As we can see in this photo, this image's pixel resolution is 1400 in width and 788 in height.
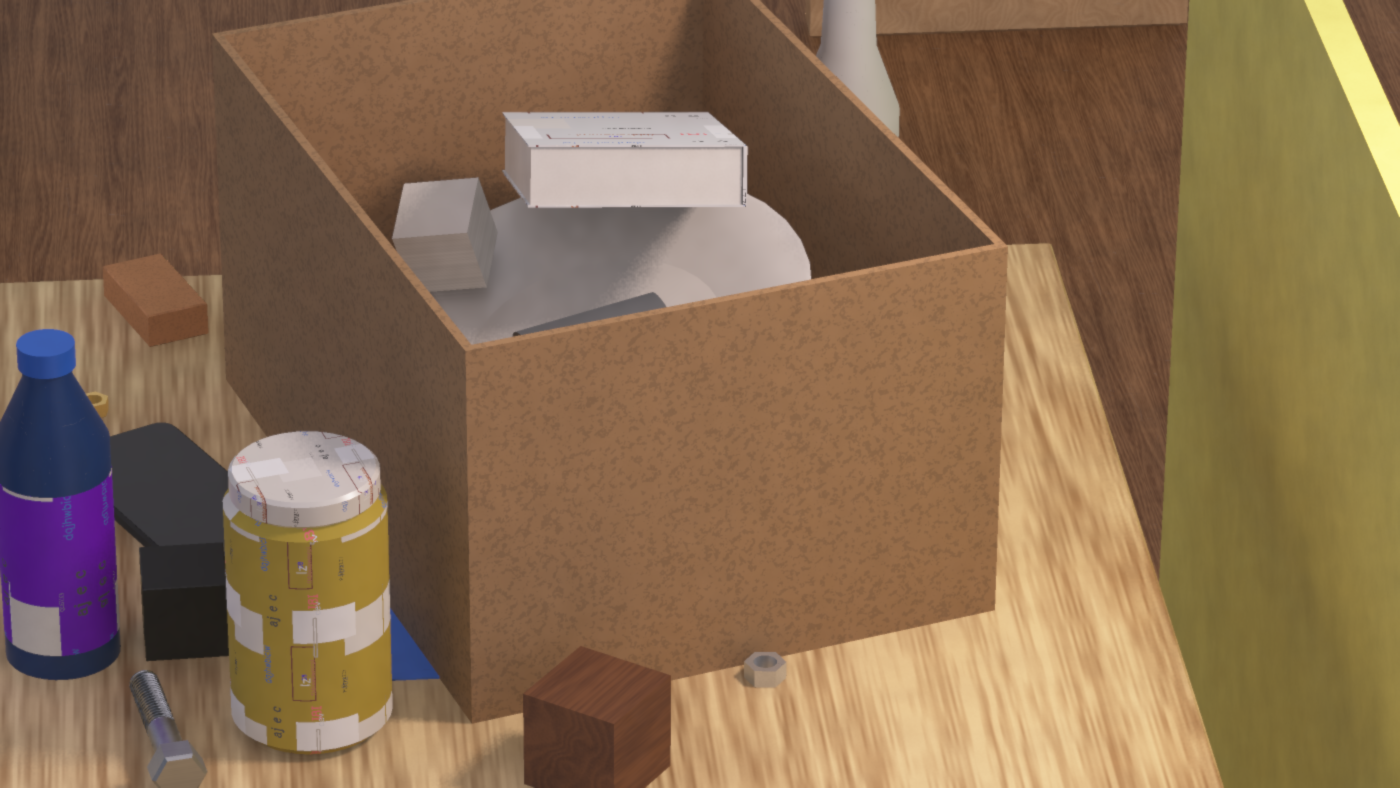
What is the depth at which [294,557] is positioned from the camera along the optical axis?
2.82m

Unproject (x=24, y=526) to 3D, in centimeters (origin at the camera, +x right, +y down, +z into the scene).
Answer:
(-34.9, 6.9, 290.7)

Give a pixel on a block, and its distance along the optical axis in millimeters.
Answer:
(446,233), 3085 millimeters

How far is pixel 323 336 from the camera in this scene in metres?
3.04

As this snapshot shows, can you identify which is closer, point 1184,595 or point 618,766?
point 618,766

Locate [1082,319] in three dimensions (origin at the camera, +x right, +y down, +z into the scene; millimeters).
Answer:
(338, -66, 4968)

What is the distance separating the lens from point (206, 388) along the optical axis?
3.23 metres

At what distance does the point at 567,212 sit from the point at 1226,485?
0.43m

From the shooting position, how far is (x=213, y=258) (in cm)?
506.1

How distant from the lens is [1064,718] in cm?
292.2

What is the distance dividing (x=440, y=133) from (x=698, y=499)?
1.299 feet

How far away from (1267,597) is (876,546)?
0.30m

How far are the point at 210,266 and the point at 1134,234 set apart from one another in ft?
2.75

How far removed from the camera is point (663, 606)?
292.8cm

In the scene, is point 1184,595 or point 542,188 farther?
point 1184,595

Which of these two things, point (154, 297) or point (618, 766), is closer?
point (618, 766)

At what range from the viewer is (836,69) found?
3.21 m

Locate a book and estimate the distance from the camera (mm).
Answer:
(624,160), 2993 mm

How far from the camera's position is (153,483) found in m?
3.12
